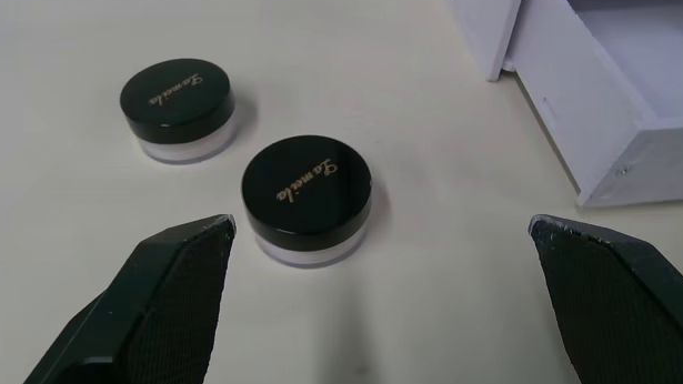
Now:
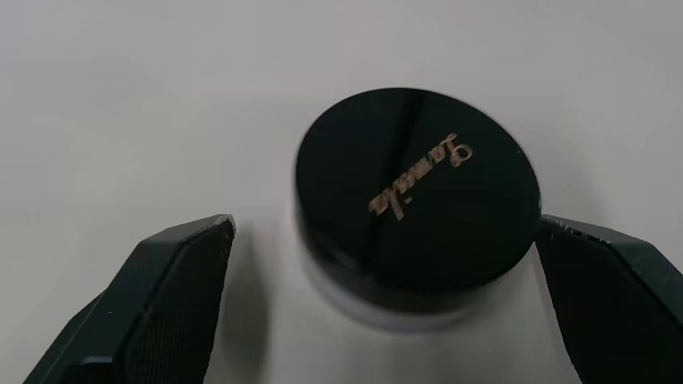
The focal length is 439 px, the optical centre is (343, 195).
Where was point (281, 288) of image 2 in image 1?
[136, 158]
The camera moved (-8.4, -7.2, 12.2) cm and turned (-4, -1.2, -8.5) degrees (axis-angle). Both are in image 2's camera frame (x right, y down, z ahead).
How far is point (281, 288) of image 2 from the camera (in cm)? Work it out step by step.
Same point in image 1: (136, 158)
Lens distortion: small
With the camera's turn undone = (136, 158) rotated by (4, 1.2, 8.5) degrees = (155, 98)
Shift in y = 98 - 288 = -190 px
Pixels from centre = 98 - 195 = -97 px
Depth = (focal length * move down - pixels from centre * move ahead) / shift = (439 * (-7.2) - (-97) * 12.2) / (-190) = (-3160.8 - (-1183.4)) / (-190) = -1977.4 / (-190) = 10.4 cm
